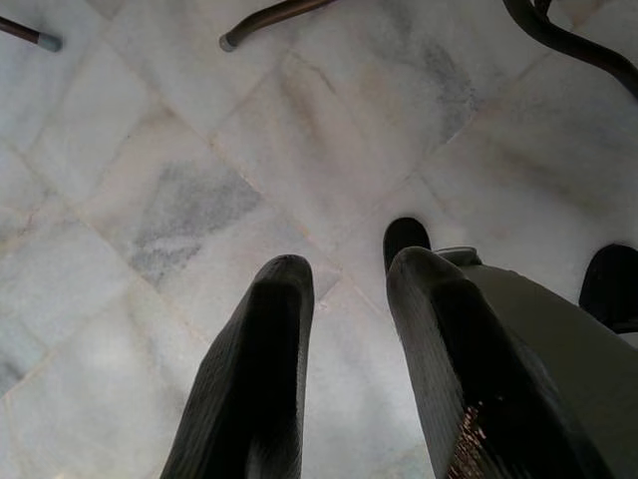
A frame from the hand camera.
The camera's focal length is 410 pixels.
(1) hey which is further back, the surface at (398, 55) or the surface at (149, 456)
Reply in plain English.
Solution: My answer is the surface at (149, 456).
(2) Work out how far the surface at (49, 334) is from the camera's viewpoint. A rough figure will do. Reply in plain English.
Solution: Roughly 745 millimeters from the viewpoint.
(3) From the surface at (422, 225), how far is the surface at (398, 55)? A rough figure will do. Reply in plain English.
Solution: Straight line: 266 millimeters.
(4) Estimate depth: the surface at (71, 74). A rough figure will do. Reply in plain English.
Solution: I'd estimate 720 millimeters.
